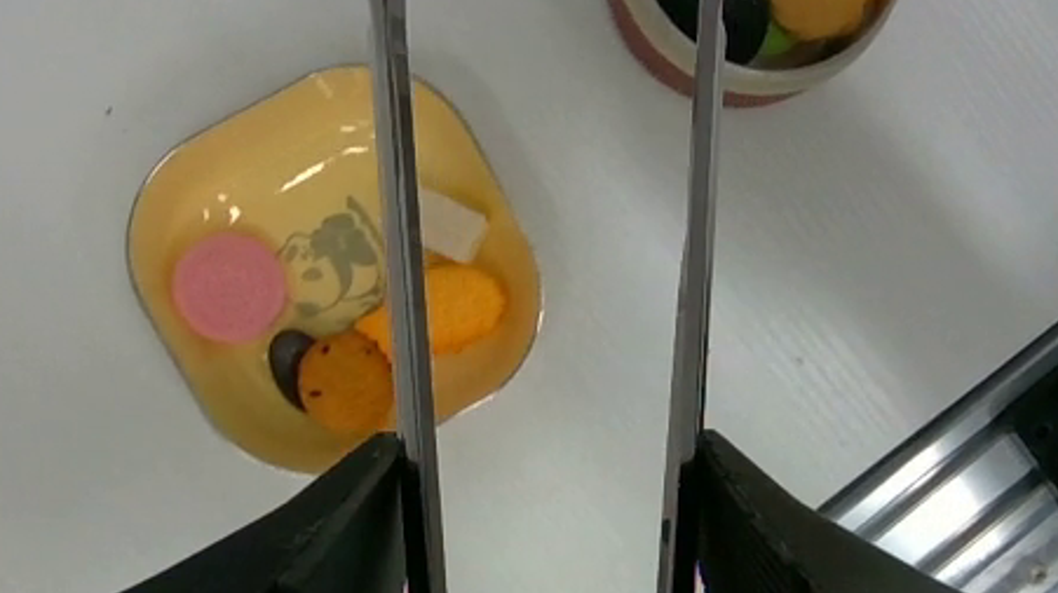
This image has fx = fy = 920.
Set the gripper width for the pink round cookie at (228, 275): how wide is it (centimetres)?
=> 4.3 centimetres
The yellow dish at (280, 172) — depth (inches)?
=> 15.0 inches
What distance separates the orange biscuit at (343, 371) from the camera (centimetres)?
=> 36.7 centimetres
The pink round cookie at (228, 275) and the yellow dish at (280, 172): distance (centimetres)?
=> 4.8 centimetres
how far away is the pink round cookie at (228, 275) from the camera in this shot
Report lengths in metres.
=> 0.369 metres
